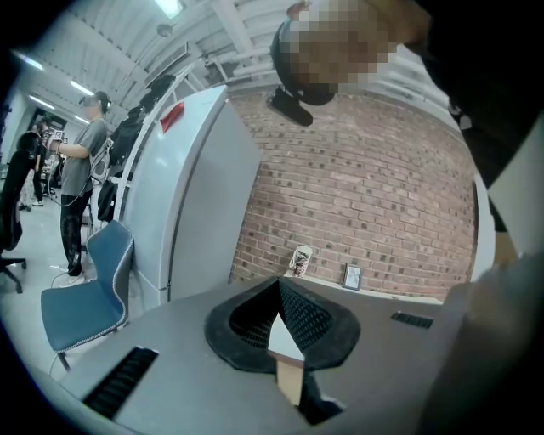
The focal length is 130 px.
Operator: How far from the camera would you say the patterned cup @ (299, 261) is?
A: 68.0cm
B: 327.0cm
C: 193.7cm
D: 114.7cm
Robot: A: 68.0cm
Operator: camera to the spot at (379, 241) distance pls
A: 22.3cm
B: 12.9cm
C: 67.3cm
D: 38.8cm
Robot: C: 67.3cm
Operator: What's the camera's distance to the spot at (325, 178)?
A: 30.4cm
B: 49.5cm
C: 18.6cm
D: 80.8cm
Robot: D: 80.8cm
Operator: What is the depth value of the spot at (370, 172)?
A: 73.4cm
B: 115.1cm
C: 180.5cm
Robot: A: 73.4cm
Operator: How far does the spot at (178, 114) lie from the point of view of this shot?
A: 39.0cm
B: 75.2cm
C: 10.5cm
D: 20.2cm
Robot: A: 39.0cm
